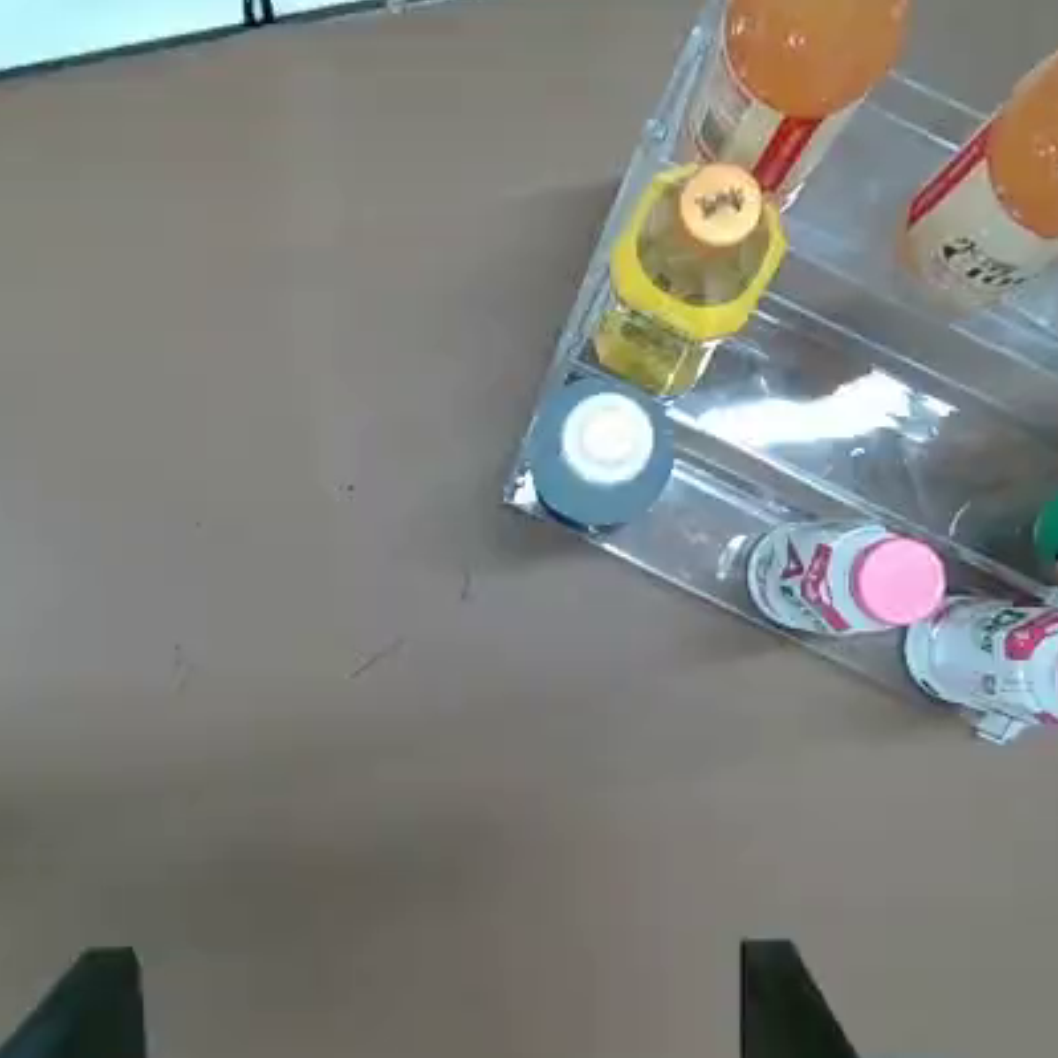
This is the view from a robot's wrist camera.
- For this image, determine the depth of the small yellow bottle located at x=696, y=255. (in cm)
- 36.2 cm
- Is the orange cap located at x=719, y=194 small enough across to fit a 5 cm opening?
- yes
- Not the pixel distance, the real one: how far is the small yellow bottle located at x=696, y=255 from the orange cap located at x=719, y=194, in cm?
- 2.2 cm
